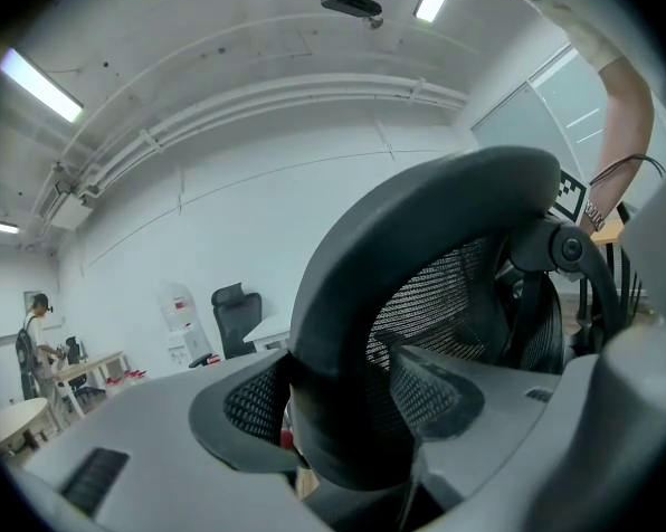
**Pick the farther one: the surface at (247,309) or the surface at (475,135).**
the surface at (475,135)

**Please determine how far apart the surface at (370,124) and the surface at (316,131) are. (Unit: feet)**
2.5 feet

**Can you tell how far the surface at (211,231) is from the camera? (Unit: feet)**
5.3 feet

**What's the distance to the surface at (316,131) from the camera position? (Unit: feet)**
6.0 feet

